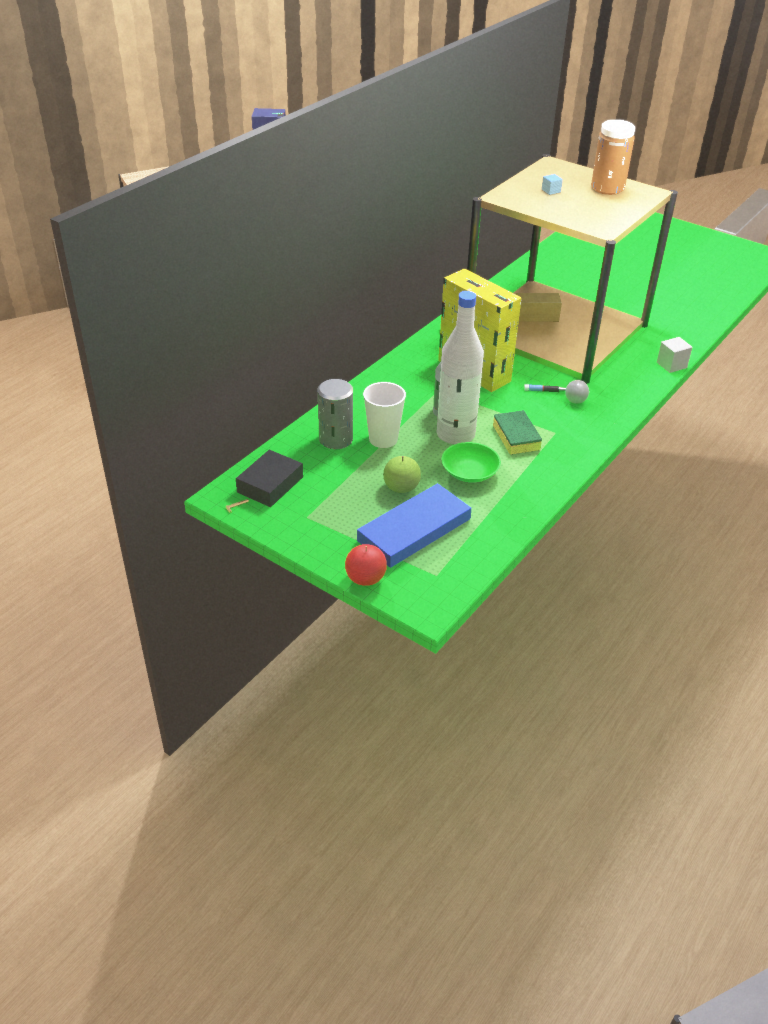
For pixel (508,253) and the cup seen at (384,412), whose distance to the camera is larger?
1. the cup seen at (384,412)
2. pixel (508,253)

2.

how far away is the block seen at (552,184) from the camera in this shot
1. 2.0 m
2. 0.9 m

1.

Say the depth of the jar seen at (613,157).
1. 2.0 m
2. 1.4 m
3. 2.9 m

1.

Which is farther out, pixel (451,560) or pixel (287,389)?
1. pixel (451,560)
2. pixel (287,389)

2.

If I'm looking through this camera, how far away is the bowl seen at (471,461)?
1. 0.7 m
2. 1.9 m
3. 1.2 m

2.

